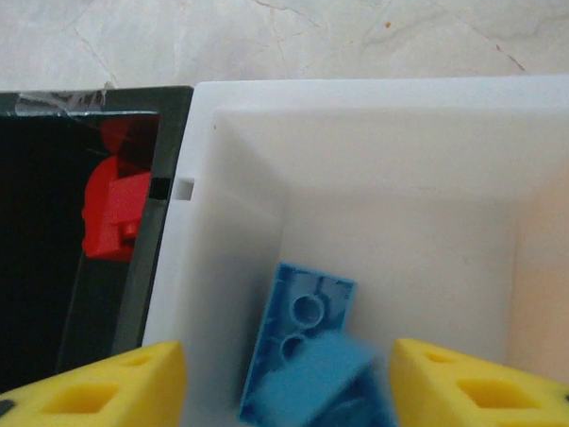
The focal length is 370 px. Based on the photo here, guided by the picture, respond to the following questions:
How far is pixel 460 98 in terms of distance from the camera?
3.58 inches

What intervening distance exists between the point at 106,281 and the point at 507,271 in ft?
0.650

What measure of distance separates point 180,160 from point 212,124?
1.5 cm

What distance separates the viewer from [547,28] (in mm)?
163

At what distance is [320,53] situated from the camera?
7.67 inches

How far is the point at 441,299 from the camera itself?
0.154 metres

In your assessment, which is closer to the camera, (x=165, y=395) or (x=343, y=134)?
(x=165, y=395)

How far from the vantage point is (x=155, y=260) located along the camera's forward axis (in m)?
0.109

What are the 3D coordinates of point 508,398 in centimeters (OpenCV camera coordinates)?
(4.2, 3.5, 6.9)

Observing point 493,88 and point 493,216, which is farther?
point 493,216

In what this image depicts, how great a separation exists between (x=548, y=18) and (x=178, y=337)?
7.82 inches

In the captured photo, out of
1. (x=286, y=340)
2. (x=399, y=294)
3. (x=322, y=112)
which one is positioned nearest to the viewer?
(x=322, y=112)

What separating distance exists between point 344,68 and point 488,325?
0.135 meters

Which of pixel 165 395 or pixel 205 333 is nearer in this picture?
pixel 165 395

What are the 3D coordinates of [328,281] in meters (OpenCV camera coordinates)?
(0.017, 0.025, 0.139)

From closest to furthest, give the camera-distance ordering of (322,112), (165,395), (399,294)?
(165,395), (322,112), (399,294)

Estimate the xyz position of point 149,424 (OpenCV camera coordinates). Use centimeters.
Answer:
(-2.6, 4.1, 7.0)

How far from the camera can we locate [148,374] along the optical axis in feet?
0.234

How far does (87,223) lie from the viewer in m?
0.176

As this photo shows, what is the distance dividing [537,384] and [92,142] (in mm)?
170

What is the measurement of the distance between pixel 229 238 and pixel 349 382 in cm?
6.1

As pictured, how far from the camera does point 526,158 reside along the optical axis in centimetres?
10.9

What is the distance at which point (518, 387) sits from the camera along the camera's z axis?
0.067 meters
